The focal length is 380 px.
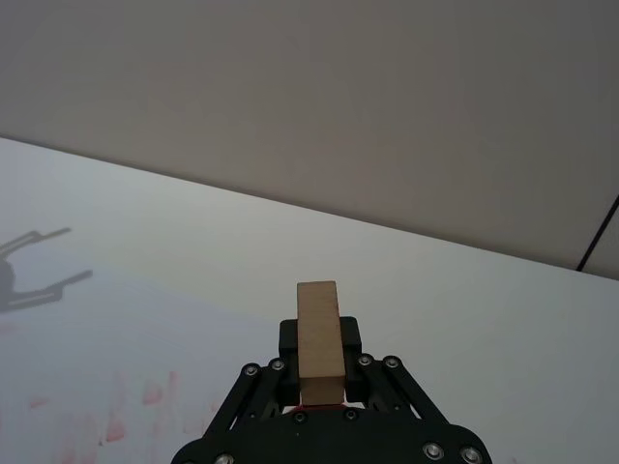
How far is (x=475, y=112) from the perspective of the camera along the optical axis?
1.106ft

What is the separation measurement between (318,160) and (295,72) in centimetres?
9.4

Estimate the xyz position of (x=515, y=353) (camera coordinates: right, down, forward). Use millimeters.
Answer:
(161, 96, 298)

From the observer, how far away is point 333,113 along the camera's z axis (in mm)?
385

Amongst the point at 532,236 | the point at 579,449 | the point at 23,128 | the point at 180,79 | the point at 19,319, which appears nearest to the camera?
the point at 579,449

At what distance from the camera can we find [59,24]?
0.444 m

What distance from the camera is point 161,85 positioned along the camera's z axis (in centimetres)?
44.1

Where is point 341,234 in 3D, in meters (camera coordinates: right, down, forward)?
(0.033, 0.002, 0.410)

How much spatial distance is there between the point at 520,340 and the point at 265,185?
311mm

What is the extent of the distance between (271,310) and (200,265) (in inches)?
3.55

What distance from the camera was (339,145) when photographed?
1.314 feet

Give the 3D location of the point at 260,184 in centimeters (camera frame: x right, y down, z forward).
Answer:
(-6.2, -5.9, 46.5)

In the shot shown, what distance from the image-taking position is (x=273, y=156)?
0.437 meters

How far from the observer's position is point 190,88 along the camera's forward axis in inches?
16.87

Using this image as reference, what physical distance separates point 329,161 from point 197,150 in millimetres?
172

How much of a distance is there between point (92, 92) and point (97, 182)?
11.5 cm

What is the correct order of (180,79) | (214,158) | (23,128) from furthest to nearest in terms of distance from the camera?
(23,128)
(214,158)
(180,79)

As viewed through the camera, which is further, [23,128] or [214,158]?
[23,128]

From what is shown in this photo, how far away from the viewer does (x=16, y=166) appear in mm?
514

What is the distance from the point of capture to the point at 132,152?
0.513 m

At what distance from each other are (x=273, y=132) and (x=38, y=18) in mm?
320

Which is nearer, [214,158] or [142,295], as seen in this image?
[142,295]

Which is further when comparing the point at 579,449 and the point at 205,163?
the point at 205,163
